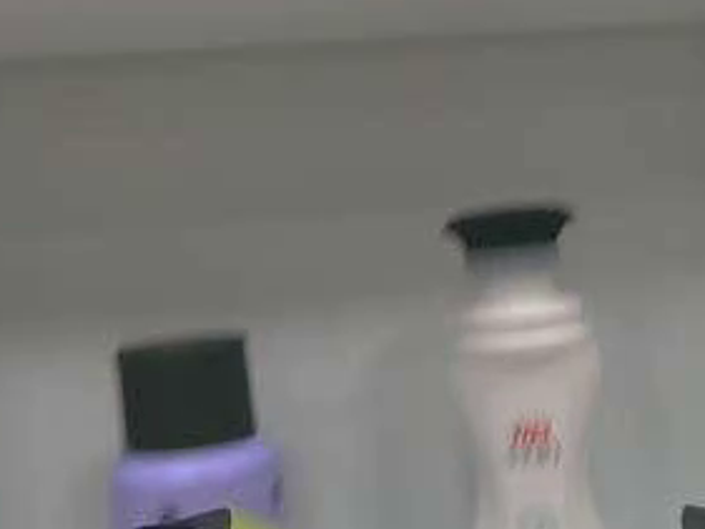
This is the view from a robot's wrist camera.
So how far away from us is the spot at column 375, row 26 in this picture in centimetres?
Roughly 29.8 cm.
What is the distance between the camera and the spot at column 337, row 354 in centimetres?
That's 31.9 cm.
Tell me how far into the scene the spot at column 237, row 196 sits, measured from the camera. (Unit: centimetres)
I'd estimate 31.4 cm.
What distance separates the spot at column 237, row 196 from the spot at column 375, row 26 in centimetres?
Approximately 6.8 cm.
The spot at column 337, row 354 to the spot at column 121, row 226, how far in centimetres?
About 7.8 cm, straight-line.
If I'm looking through this camera, how far away is the spot at column 701, row 329 in centimetres?
33.4 cm or so.
From the camera, how far is the spot at column 149, row 174 in centimetres?
The camera is 31.1 cm from the spot at column 149, row 174.
From this vantage point, how far off is the spot at column 121, row 226 in centimetres?
I'd estimate 31.0 cm.
